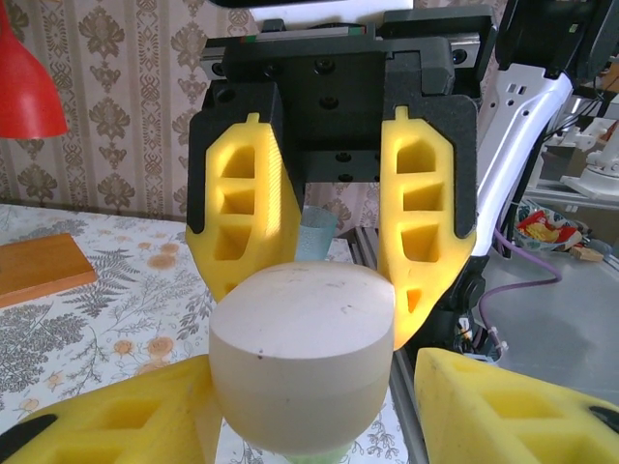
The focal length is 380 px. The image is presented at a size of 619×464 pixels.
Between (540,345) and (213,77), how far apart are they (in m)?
0.572

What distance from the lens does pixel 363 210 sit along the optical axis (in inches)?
29.89

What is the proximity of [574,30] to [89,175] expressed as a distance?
0.746m

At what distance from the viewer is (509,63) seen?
368 millimetres

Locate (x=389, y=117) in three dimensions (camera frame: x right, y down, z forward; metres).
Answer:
(0.021, -0.032, 0.103)

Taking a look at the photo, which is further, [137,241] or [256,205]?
[137,241]

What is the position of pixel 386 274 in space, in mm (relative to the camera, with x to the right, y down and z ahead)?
(20, 11, 100)

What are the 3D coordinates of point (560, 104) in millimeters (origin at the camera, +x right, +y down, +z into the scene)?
(239, -123, 360)

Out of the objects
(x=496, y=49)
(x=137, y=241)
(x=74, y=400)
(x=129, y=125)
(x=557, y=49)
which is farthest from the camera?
(x=129, y=125)

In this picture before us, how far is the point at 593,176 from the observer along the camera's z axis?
1130mm

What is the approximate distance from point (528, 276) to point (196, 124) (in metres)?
0.742

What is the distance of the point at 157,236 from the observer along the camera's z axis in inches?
24.83

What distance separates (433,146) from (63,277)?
0.522 meters

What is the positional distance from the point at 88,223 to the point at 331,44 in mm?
649

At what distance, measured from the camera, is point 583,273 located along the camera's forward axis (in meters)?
0.745

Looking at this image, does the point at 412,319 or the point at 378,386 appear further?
the point at 412,319

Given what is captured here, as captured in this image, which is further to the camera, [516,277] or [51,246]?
[516,277]

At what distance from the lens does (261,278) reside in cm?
9.0

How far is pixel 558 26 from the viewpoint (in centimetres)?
33.9

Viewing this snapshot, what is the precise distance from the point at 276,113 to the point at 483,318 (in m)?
0.539

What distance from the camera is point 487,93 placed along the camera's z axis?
381 mm

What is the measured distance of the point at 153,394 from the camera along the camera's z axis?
0.069 meters

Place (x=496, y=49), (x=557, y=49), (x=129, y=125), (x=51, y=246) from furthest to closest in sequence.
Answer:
1. (x=129, y=125)
2. (x=51, y=246)
3. (x=496, y=49)
4. (x=557, y=49)
